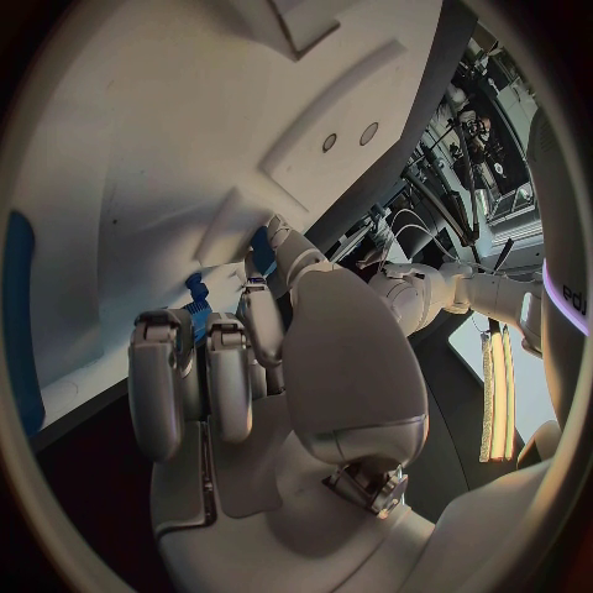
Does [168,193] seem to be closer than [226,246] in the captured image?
Yes

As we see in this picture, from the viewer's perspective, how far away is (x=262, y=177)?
90 millimetres

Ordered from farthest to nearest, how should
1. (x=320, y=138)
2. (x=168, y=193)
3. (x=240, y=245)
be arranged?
(x=240, y=245)
(x=320, y=138)
(x=168, y=193)

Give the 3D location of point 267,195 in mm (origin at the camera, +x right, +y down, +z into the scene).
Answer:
(-16, -55, 106)

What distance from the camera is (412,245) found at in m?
1.06

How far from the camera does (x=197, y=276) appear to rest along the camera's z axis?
11.8 cm

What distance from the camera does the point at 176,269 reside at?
9.6cm

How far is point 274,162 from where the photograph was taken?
81mm

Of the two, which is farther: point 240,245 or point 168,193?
point 240,245

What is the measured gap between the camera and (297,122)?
0.07 meters

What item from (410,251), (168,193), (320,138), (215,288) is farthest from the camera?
(410,251)

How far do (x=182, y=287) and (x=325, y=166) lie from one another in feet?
0.45

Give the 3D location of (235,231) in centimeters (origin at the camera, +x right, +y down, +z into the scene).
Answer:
(-3.8, -3.5, 10.5)

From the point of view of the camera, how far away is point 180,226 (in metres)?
0.07

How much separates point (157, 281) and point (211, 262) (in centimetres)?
3.9

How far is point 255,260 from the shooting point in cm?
13.0

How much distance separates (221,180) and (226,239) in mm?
37

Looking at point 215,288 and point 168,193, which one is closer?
point 168,193

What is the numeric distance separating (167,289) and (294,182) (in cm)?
11.1

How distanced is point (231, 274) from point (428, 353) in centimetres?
271.4

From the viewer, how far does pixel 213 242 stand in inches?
3.85

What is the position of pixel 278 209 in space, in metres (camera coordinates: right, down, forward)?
(-0.010, -0.056, 0.127)

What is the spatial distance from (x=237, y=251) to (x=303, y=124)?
0.09 meters
